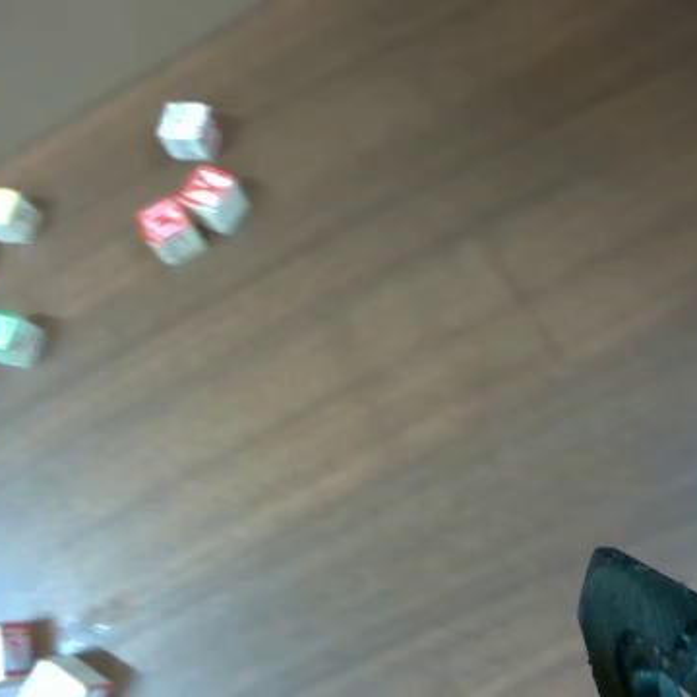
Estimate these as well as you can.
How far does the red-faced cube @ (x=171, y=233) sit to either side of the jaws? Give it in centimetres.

7.4 left

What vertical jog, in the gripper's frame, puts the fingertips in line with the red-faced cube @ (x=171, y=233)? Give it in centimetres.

3.4 down

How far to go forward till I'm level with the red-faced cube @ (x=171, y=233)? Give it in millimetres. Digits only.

343

